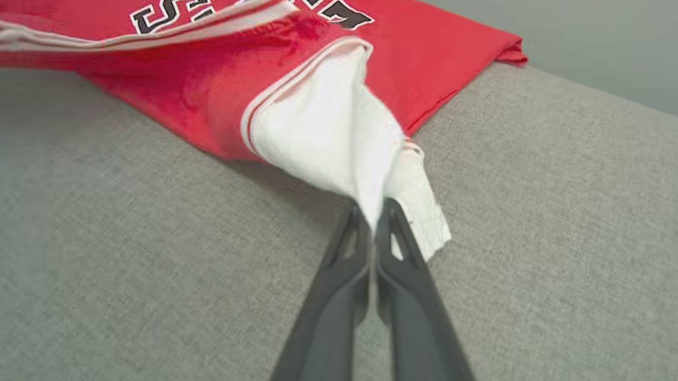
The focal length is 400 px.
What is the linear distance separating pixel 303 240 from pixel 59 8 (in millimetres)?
249

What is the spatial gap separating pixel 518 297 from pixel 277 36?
187 millimetres

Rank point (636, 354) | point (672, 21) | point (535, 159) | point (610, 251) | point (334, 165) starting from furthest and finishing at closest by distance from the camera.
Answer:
point (672, 21), point (535, 159), point (610, 251), point (636, 354), point (334, 165)

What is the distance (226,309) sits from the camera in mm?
193

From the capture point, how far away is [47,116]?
0.862 feet

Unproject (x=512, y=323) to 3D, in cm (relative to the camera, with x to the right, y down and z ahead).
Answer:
(8.2, 6.3, 18.5)

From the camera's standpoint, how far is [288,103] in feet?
0.513

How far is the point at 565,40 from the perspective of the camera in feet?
1.412

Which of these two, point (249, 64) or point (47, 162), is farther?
point (47, 162)

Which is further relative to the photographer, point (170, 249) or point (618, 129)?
point (618, 129)

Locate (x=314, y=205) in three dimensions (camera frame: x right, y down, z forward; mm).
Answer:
(-14, 8, 220)

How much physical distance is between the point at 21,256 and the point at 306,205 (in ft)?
0.498

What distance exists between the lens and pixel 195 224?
8.52 inches

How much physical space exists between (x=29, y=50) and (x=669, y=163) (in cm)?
38.3

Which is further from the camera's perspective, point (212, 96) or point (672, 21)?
point (672, 21)

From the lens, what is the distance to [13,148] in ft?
0.823

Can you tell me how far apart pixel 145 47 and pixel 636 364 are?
30.1 centimetres

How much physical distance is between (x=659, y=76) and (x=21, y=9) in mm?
570

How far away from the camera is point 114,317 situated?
0.633 ft

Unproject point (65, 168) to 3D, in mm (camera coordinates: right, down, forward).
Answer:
(-163, -13, 239)

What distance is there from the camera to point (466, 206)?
219mm

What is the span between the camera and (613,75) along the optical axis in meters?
0.425

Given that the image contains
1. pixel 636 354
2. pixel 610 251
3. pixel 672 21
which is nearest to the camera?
pixel 636 354
